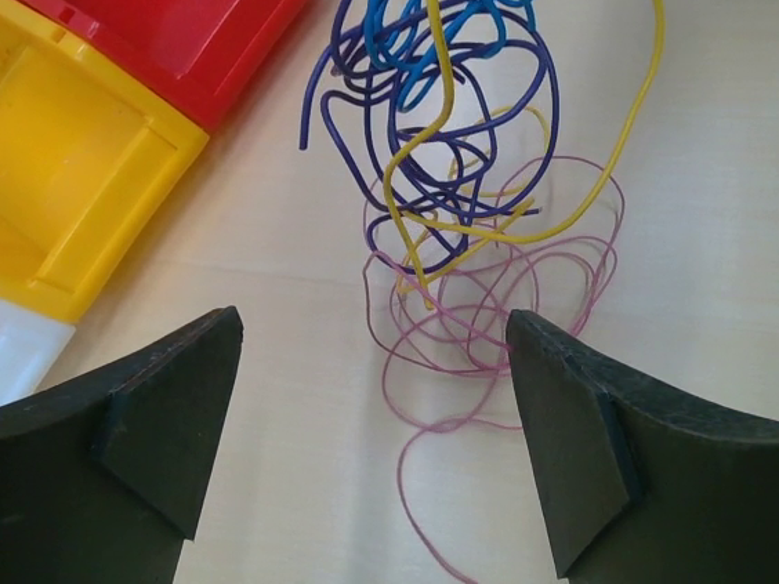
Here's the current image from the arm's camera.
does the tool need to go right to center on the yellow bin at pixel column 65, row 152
No.
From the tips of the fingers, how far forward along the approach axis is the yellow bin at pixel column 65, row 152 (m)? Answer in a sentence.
Projected onto the approach axis, the distance from the fingertips to the yellow bin at pixel column 65, row 152 comes to 0.17 m.
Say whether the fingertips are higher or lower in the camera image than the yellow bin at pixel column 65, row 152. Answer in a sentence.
The fingertips are lower in the camera image.
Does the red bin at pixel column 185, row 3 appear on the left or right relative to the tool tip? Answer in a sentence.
Measured against the claw, the red bin at pixel column 185, row 3 lies left.
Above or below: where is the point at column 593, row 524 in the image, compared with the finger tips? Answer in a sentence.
The point at column 593, row 524 appears below the finger tips in the image.
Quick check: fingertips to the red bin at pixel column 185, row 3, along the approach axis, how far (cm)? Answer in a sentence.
Depth-wise, along the approach, the red bin at pixel column 185, row 3 lies in front of the fingers by 25 cm.
